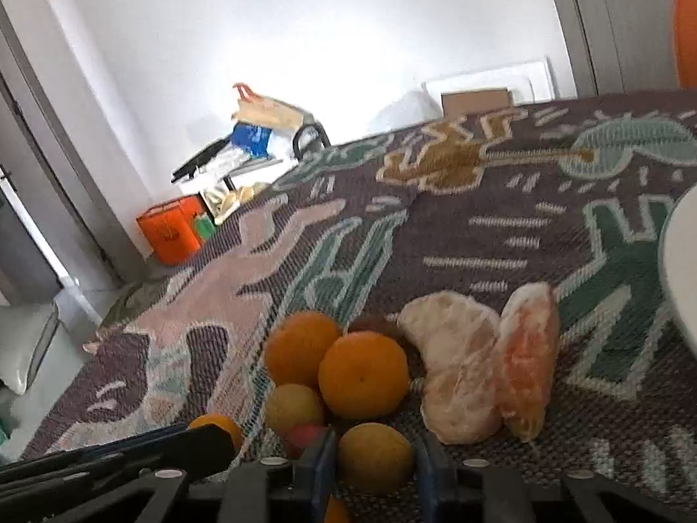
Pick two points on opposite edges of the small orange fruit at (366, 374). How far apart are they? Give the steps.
Real size ≈ 3.8 cm
Edges: (319, 380), (408, 369)
Size in pixels = √((408 − 319)² + (380 − 369)²) = 90 px
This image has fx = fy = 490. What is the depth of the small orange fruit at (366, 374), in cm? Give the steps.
Depth = focal length × real size ÷ size in pixels = 490 × 3.8 ÷ 90 = 20.7 cm
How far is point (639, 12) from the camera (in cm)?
114.1
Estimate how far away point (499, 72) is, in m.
1.466
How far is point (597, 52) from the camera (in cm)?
129.4
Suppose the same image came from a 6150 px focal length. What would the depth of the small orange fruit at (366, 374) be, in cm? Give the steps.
Depth = focal length × real size ÷ size in pixels = 6150 × 3.8 ÷ 90 = 259.7 cm
